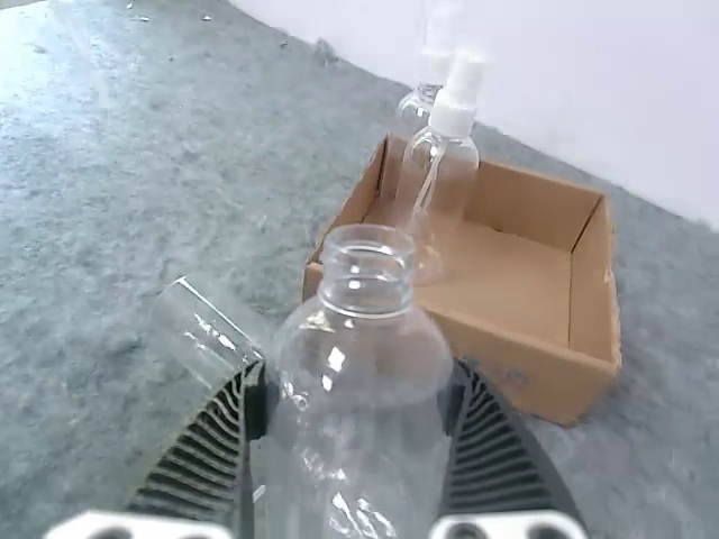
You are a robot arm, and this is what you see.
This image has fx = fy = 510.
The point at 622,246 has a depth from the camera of 0.334 m.
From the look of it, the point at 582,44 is 0.391 m from the camera.
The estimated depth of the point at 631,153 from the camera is 0.404 m.
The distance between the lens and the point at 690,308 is 0.303 m.
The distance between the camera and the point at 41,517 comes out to 0.205 m.
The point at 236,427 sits 0.101 m from the camera.
